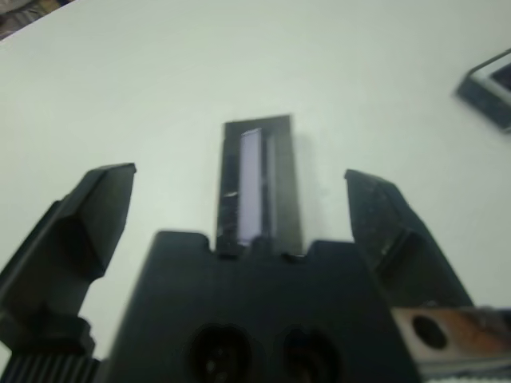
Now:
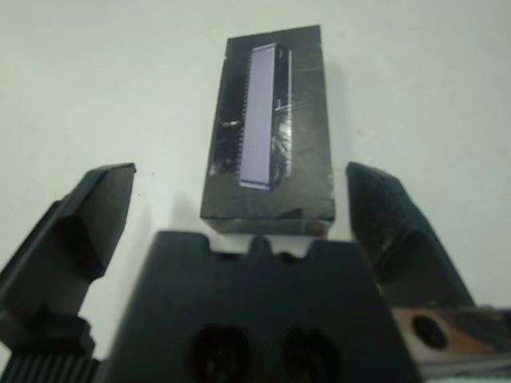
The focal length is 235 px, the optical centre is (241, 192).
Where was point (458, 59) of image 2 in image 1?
[398, 133]
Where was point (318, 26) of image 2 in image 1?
[289, 116]
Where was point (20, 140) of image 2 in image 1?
[55, 195]
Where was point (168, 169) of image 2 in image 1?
[181, 222]
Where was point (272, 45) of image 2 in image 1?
[258, 130]
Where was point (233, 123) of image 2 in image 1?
[229, 194]
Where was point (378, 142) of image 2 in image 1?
[336, 201]
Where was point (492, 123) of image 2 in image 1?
[420, 186]
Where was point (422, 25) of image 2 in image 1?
[372, 103]
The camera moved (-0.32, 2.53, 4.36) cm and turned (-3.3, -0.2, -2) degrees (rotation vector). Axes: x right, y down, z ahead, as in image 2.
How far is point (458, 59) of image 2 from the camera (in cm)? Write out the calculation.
Same point in image 1: (398, 133)
Lens distortion: too large to triangulate
Depth ~ 12.9 cm
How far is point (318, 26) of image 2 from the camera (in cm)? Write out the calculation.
Same point in image 1: (289, 116)
Lens distortion: small
Without the rotation = (289, 116) rotated by (3.3, 0.2, 2) degrees = (294, 102)
Parallax in y = 102 - 26 = 76 px
Pixels from centre = 102 - 192 = -90 px
Depth = (focal length * move down - pixels from centre * move ahead) / parallax = (235 * 2.53 - (-90) * 4.36) / 76 = (594.55 - (-392.4)) / 76 = 986.95 / 76 = 13.0 cm
